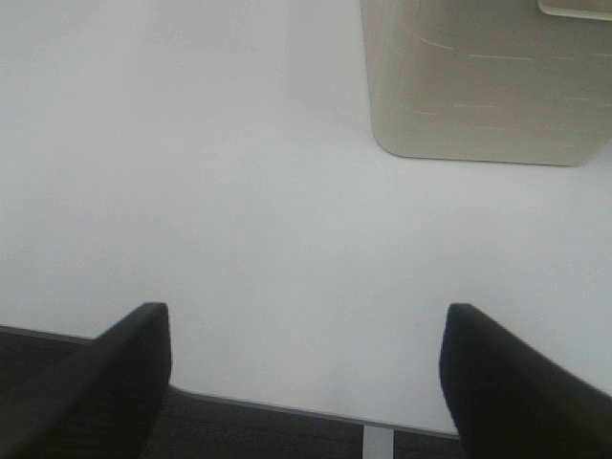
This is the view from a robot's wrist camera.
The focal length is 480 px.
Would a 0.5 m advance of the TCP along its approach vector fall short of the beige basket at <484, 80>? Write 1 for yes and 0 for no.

0

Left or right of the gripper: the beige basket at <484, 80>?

right

